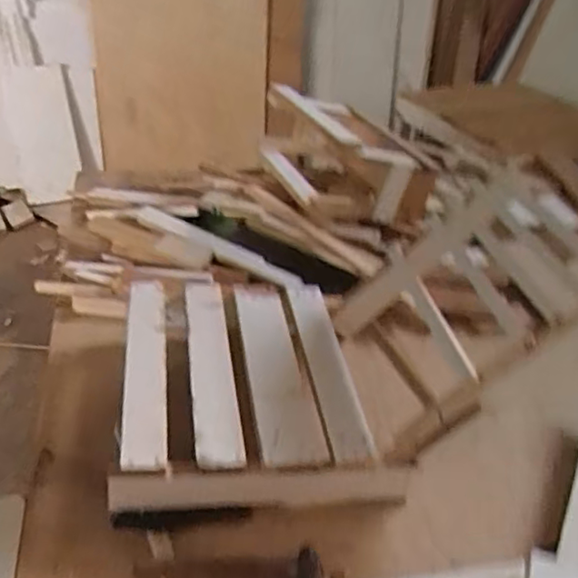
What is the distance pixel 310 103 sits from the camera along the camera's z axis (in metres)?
1.29

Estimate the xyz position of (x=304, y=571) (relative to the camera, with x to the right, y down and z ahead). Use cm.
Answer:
(1.7, 29.3, 64.3)

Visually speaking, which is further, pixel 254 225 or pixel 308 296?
pixel 254 225

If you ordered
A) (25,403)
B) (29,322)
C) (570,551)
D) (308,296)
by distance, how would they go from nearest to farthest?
1. (570,551)
2. (308,296)
3. (25,403)
4. (29,322)

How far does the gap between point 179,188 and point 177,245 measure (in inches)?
10.04

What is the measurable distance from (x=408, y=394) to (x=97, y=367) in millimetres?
447

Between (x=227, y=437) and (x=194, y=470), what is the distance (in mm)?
54

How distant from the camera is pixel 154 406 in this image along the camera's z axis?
67.7cm

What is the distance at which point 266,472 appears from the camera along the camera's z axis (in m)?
0.66

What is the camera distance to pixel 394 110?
2472 mm

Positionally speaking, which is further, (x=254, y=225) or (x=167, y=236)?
(x=254, y=225)

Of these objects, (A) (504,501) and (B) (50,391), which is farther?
(B) (50,391)

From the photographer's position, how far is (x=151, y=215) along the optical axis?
1.12 metres

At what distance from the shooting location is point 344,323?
0.94 m

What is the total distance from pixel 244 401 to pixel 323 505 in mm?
151

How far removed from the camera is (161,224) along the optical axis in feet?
3.57

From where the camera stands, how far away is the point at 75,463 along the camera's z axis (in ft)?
2.38

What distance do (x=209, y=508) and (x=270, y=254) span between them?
552 mm

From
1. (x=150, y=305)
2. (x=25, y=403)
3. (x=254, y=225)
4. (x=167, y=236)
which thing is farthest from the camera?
(x=25, y=403)

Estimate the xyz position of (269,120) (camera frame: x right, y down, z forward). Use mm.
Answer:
(-41, -356, 1307)

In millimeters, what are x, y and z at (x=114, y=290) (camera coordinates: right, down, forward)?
(-281, 2, 993)

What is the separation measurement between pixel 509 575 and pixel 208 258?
65.4cm

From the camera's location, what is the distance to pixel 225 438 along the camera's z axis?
26.38 inches
